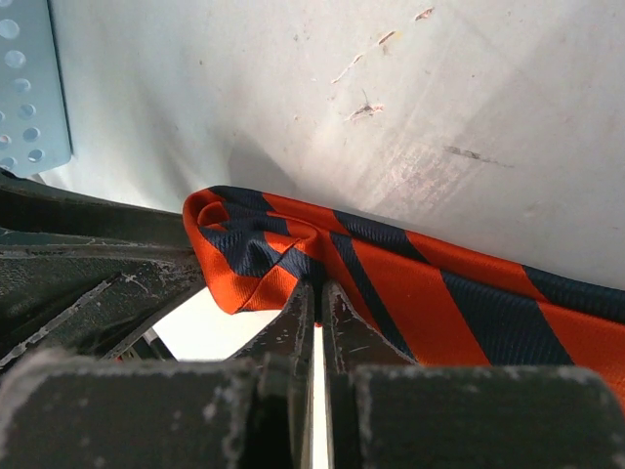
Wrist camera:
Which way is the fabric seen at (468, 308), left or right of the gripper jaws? Right
